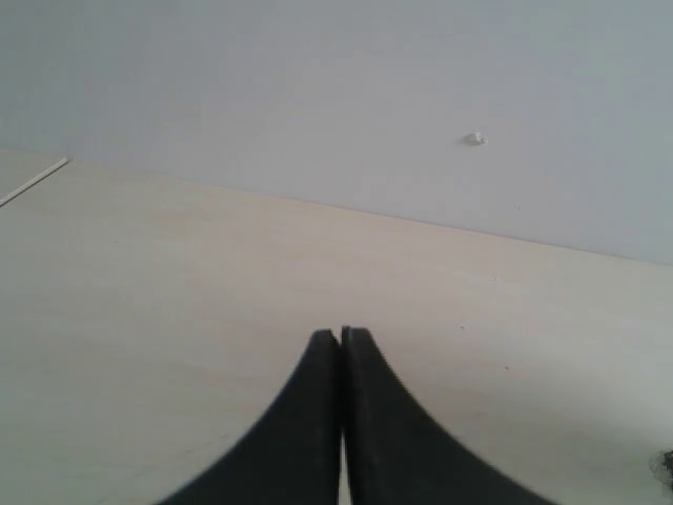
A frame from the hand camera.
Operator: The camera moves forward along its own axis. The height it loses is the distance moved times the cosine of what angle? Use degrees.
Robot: 60 deg
